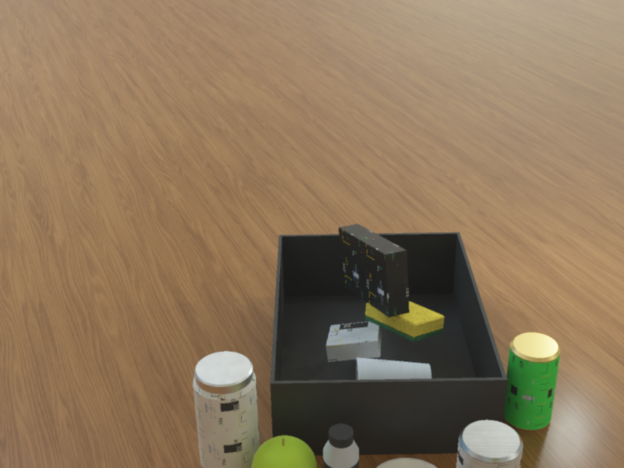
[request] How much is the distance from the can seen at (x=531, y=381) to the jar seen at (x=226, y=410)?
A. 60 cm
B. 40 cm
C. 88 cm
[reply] B
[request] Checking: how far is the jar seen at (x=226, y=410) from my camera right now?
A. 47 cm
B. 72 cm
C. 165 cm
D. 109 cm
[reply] D
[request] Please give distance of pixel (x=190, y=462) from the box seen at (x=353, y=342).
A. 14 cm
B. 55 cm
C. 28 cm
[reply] C
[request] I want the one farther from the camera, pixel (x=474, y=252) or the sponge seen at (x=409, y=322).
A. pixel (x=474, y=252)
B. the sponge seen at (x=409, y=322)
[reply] A
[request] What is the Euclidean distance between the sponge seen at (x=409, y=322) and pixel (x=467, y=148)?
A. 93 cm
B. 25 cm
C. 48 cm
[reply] A
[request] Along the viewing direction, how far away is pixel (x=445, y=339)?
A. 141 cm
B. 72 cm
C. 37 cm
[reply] A
